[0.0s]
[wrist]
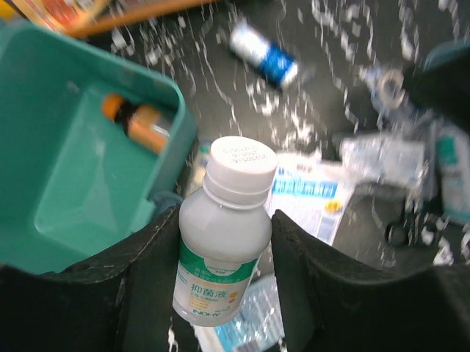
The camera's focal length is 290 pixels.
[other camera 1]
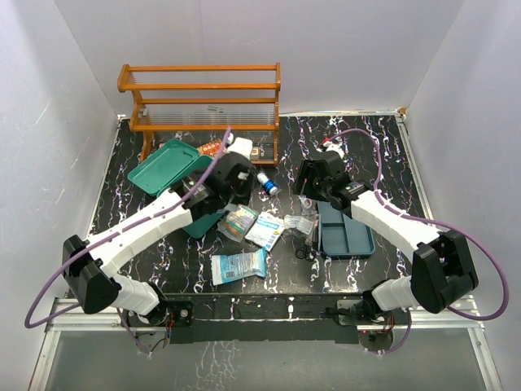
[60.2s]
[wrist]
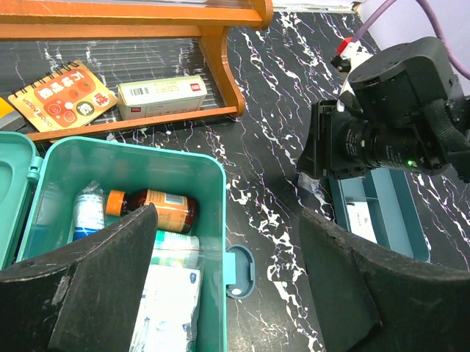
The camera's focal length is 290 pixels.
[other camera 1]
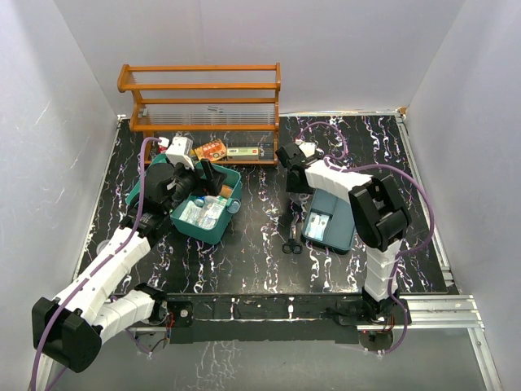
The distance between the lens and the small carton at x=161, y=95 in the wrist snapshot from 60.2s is 37 cm.
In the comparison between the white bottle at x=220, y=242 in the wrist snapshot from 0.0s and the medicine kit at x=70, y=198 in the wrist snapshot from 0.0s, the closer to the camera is the white bottle.
